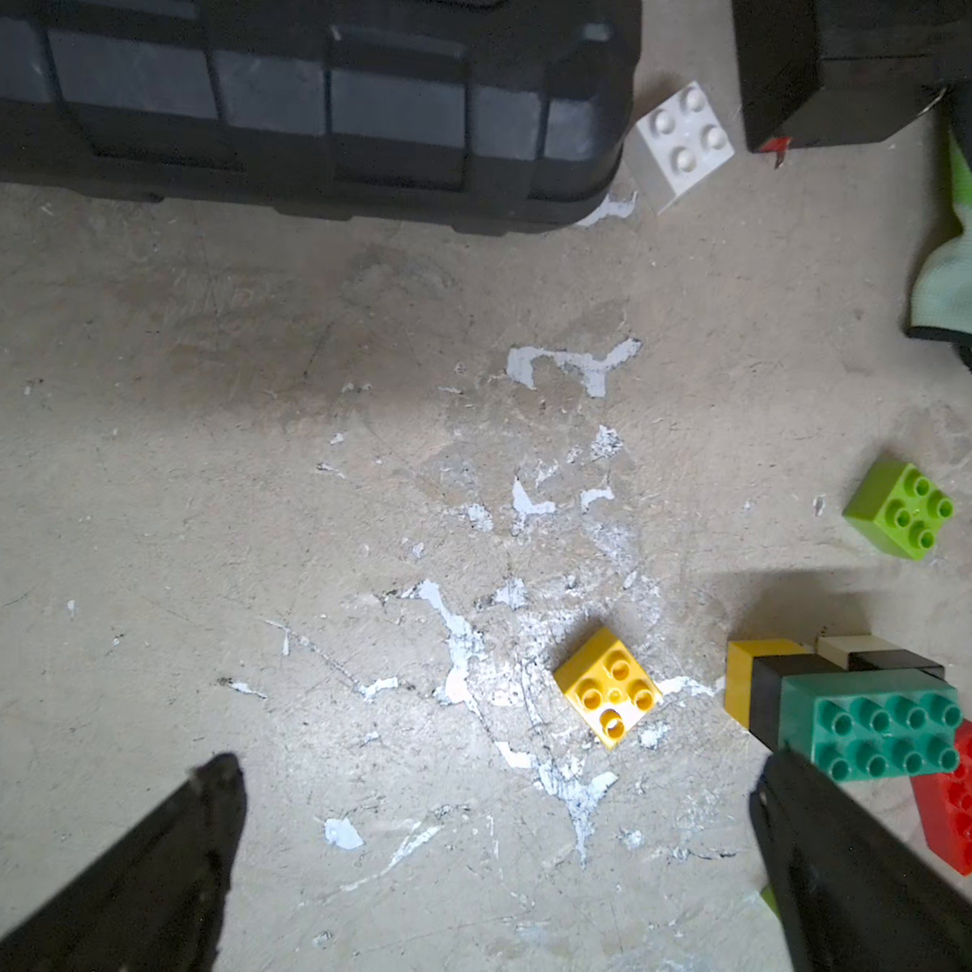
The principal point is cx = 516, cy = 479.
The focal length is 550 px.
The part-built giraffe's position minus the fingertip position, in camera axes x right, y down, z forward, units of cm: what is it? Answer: [13.5, 4.0, 11.1]
